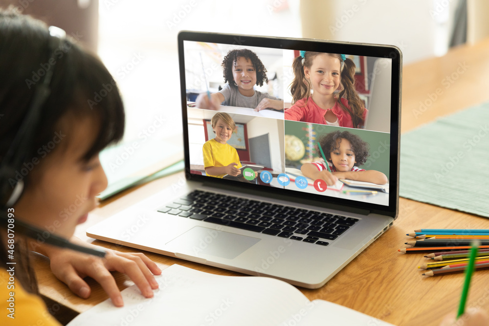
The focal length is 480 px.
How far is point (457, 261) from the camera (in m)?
0.678
